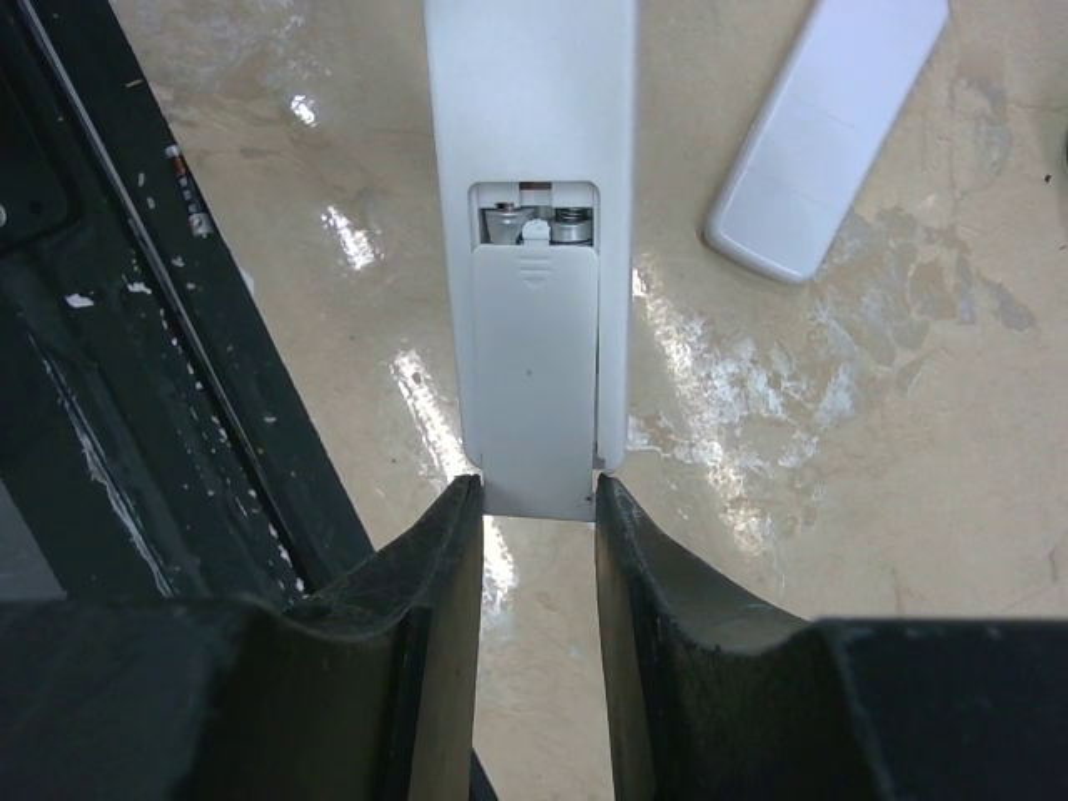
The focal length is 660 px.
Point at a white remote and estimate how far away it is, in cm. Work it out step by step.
Position in the image: (861, 50)
Opposite edges: (771, 94), (879, 150)
Span in the image = √((879 - 771)² + (150 - 94)²) = 122 px
True span ≈ 5.3 cm
Distance = focal length × true span / span in the image = 660 × 5.3 / 122 = 28.7 cm
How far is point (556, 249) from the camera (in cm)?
12.3
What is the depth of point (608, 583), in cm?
11.3
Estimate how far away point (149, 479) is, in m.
0.318
